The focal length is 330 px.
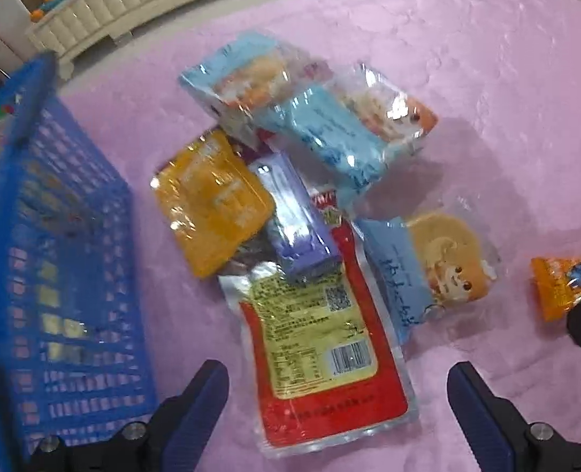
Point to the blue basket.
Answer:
(37, 291)

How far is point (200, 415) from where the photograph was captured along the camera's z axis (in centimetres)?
8.3

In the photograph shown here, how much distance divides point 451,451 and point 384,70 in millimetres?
263

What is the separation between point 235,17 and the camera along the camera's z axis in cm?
29.6

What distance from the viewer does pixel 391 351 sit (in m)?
0.144

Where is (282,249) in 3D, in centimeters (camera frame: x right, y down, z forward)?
(-0.4, 0.6, 16.0)

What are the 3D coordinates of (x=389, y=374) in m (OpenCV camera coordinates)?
(0.046, 0.065, 0.139)

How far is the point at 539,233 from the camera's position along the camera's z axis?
0.524 feet

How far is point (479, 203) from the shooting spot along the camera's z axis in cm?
17.5

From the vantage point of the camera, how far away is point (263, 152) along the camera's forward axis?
19.2 cm

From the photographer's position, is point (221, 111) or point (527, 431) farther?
point (221, 111)

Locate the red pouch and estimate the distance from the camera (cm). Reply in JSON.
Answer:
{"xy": [326, 360], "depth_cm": 14.8}

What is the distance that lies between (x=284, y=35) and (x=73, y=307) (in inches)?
10.79

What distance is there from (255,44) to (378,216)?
146 millimetres

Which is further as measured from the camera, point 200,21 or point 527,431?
point 200,21

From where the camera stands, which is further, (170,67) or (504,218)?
(170,67)

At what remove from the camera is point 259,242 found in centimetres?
17.8

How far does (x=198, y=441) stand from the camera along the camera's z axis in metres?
0.078

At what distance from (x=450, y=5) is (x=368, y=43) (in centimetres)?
12.9
